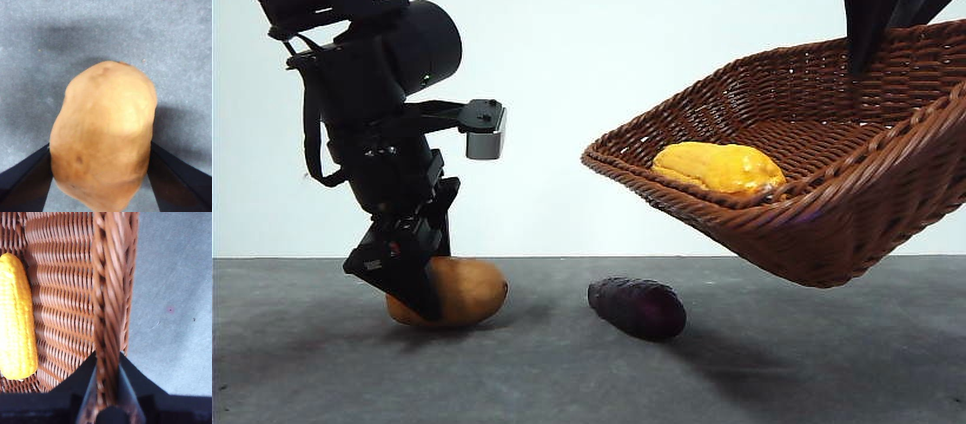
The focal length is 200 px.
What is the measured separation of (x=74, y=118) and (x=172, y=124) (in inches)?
3.12

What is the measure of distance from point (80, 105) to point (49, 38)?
10.3 cm

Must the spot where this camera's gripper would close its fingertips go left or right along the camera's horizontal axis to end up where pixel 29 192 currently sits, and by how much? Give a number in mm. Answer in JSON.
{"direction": "left", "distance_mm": 31}

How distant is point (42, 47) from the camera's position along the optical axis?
178mm

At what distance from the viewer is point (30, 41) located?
18.2 cm

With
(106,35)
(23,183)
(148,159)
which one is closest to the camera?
(23,183)

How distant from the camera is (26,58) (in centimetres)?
18.7

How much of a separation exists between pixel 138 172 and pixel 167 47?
0.087 metres

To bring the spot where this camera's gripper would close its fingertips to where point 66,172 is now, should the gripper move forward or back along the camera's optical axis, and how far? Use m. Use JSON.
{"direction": "back", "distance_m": 0.033}

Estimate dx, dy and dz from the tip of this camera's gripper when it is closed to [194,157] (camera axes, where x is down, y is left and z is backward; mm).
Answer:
(9, -66, -10)

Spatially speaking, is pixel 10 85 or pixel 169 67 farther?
pixel 10 85

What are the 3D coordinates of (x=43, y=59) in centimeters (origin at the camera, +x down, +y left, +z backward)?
(-4.2, 5.6, -18.0)

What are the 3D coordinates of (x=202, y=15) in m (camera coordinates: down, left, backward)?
(-0.058, -0.062, -0.130)

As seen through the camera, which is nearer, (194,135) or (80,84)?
(80,84)

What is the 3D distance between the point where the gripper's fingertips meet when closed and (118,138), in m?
0.043

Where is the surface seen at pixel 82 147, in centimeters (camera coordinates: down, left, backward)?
(2.0, 1.1, -9.4)

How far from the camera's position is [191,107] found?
13.9 cm

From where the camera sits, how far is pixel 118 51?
153 mm

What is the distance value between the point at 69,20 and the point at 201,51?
0.104 meters

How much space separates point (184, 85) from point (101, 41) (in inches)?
2.75

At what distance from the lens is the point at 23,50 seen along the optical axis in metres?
0.187

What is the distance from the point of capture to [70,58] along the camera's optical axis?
6.65 inches

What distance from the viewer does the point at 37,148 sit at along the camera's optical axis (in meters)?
0.196

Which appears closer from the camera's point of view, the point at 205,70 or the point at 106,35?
the point at 205,70

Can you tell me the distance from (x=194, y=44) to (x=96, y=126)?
0.294ft

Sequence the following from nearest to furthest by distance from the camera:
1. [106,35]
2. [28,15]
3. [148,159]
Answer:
[148,159], [106,35], [28,15]

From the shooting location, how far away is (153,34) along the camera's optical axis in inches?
5.60
